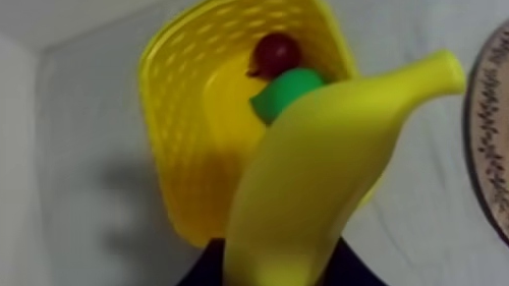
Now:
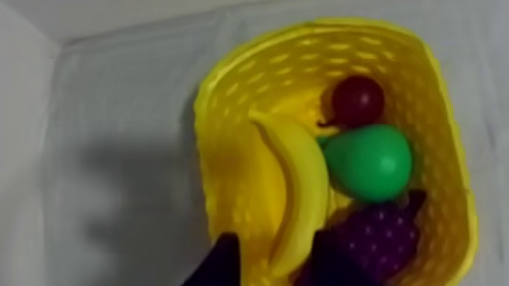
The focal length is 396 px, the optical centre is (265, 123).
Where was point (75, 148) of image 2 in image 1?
[61, 136]
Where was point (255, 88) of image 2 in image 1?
[190, 56]
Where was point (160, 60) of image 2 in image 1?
[120, 50]
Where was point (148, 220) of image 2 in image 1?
[126, 185]
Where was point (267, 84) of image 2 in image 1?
[201, 52]
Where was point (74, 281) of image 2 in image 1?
[73, 251]
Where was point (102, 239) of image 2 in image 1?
[91, 209]
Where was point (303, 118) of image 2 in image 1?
[241, 76]
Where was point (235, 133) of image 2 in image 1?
[180, 96]
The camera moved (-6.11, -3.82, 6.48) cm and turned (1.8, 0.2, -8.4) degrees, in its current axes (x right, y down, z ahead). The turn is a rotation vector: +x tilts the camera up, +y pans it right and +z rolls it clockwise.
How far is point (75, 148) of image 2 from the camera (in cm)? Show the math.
Same point in image 1: (61, 136)
Lens distortion: too large to triangulate
Depth by eye ≈ 43.6 cm
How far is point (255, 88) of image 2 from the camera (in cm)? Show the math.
Same point in image 1: (190, 56)
Lens distortion: small
Corrected for the turn = (190, 56) rotated by (-1.8, -0.2, 8.4) degrees = (199, 58)
Parallax in x = 199 − 255 = -56 px
Pixels from centre = 199 − 265 = -66 px
Depth = (focal length × move right − pixels from centre × move ahead) ÷ parallax = (396 × (-6.11) − (-66) × 6.48) ÷ (-56) = (-2419.56 − (-427.68)) ÷ (-56) = -1991.88 ÷ (-56) = 35.6 cm
